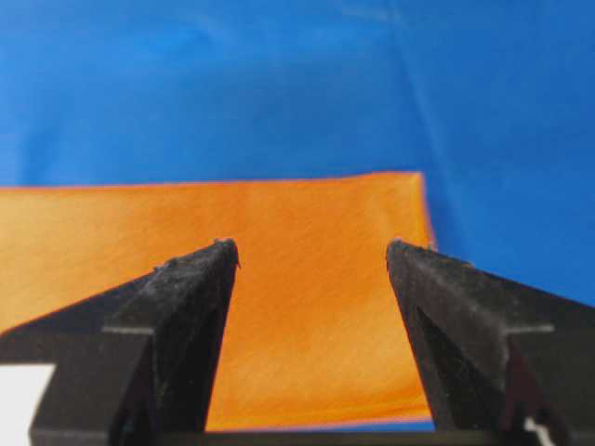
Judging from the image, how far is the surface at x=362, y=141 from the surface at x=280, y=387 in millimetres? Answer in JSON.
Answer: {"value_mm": 173}
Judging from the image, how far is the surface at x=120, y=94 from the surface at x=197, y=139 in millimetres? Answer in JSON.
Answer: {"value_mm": 63}
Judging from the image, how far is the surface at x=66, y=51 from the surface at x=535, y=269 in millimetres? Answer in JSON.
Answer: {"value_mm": 343}
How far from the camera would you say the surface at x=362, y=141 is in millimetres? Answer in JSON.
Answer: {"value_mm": 404}
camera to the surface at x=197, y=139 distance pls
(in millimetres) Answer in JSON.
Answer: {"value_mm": 393}
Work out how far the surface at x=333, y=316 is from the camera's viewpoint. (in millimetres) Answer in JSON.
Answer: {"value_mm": 343}
